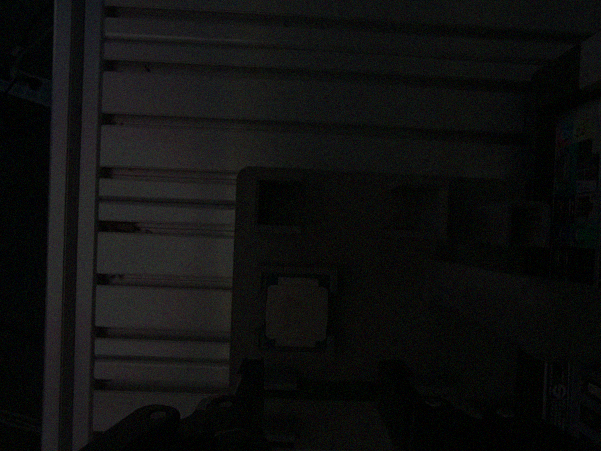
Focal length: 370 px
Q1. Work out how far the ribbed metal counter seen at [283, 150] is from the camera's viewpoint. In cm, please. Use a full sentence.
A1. The ribbed metal counter seen at [283, 150] lies at roughly 27.6cm from the camera.

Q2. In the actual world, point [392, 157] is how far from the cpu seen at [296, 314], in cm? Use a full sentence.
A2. distance from point [392, 157] to the cpu seen at [296, 314] is roughly 13.6cm

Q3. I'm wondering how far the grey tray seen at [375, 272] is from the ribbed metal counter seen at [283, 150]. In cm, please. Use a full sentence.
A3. Between the ribbed metal counter seen at [283, 150] and the grey tray seen at [375, 272], the distance is 11.3cm.

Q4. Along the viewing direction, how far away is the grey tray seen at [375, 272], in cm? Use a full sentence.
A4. The range from the camera to the grey tray seen at [375, 272] is 27.4cm.

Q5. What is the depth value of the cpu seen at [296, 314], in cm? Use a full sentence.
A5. The cpu seen at [296, 314] lies at roughly 25.8cm from the camera.

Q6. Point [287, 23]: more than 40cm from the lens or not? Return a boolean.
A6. false

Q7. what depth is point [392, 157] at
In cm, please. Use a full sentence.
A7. The range from the camera to point [392, 157] is 27.9cm.

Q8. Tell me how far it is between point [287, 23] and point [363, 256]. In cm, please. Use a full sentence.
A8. The distance from point [287, 23] to point [363, 256] is 18.3cm.

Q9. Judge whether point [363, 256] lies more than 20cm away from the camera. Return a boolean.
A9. true

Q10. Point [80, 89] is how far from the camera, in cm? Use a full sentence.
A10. The photo places point [80, 89] at a depth of 27.4cm.

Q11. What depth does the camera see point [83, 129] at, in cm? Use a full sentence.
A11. Point [83, 129] lies at roughly 27.2cm from the camera.

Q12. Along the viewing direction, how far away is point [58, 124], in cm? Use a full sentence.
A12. Looking through the camera, point [58, 124] is about 27.1cm away.

